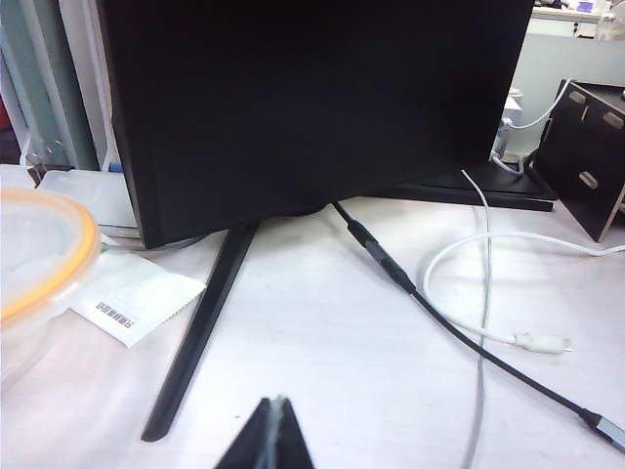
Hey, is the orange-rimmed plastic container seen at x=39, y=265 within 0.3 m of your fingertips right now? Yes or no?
yes
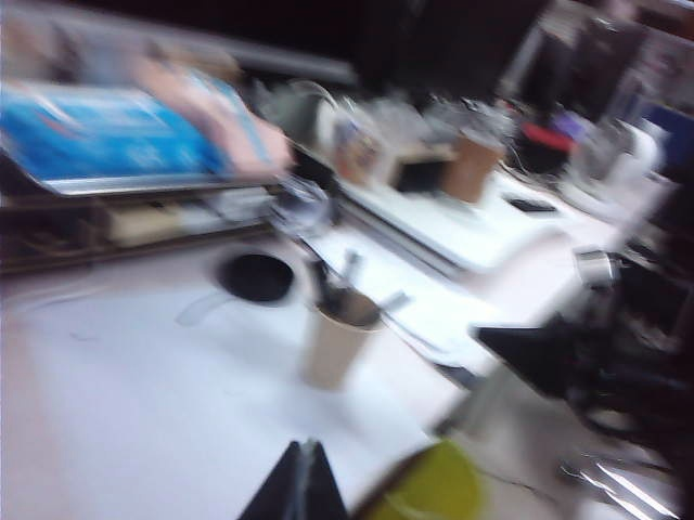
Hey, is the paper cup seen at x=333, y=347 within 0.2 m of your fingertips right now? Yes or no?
no
